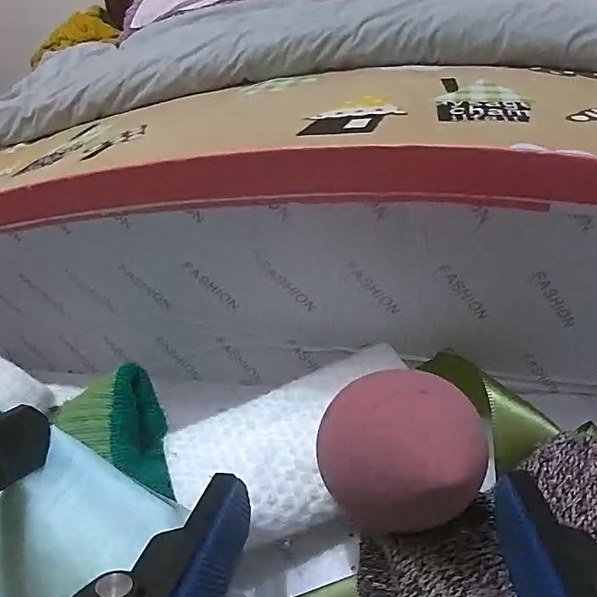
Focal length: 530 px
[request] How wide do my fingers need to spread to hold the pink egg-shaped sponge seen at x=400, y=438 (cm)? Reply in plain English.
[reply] Around 3.7 centimeters across.
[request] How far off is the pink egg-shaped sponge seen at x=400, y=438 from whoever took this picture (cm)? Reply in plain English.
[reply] About 10.7 centimeters.
